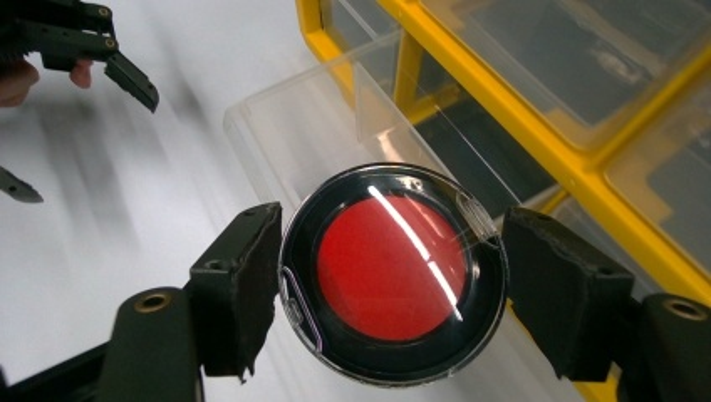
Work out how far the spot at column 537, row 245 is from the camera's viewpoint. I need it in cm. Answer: 7.9
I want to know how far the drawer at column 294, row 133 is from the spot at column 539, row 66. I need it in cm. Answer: 19.8
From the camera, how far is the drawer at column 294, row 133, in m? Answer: 0.301
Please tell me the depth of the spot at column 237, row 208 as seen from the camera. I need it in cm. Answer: 27.1
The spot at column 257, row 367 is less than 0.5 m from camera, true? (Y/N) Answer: Y
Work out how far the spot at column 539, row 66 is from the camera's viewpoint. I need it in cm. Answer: 14.6
